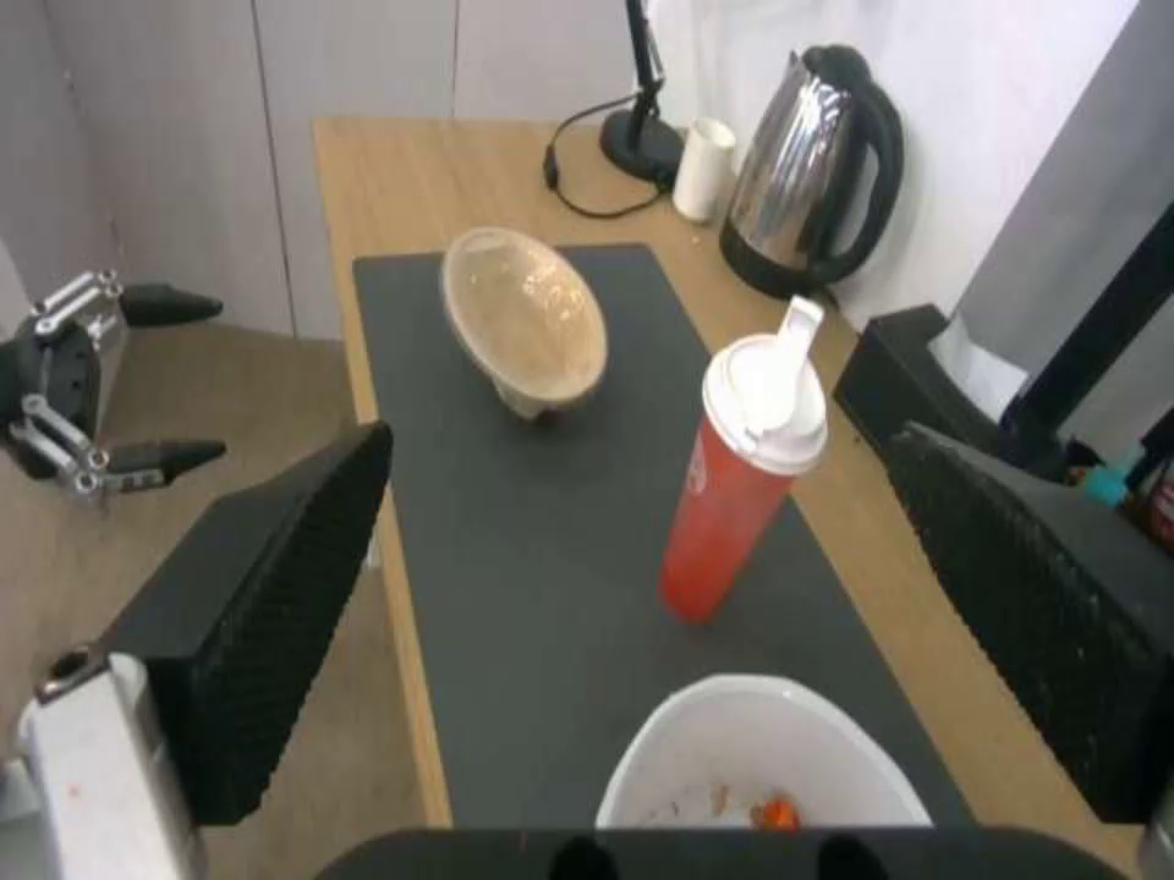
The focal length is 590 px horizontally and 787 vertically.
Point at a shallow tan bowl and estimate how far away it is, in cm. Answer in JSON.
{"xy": [526, 317], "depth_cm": 64.8}
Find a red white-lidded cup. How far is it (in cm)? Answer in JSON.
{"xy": [739, 490], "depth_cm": 41.2}
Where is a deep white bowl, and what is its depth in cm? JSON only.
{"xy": [758, 746], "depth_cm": 41.5}
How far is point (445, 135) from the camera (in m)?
0.882
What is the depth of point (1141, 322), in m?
0.641
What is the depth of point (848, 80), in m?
0.716
